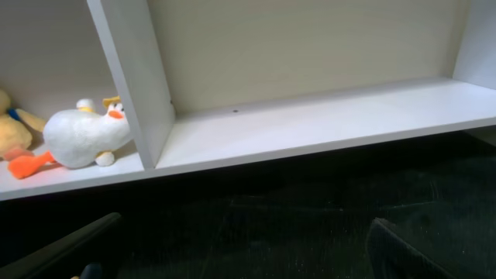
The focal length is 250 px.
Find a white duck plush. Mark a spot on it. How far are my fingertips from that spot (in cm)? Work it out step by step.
Where the fingertips would meet: pixel (247, 220), depth ≈ 9.9 cm
White duck plush: pixel (83, 134), depth ≈ 29.8 cm
Forward = object depth − fingertip depth = 29.8 − 9.9 = 19.9 cm
Right of the fingertips ≈ -19.3 cm
Down from the fingertips ≈ -3.9 cm
Total distance = √(forward² + right² + down²) = √(19.9² + (-19.3)² + (-3.9)²) = 28.0 cm
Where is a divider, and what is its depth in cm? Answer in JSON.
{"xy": [121, 15], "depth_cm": 26.4}
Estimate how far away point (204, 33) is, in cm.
39.0
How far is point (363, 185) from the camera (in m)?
0.377
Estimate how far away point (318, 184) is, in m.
0.390
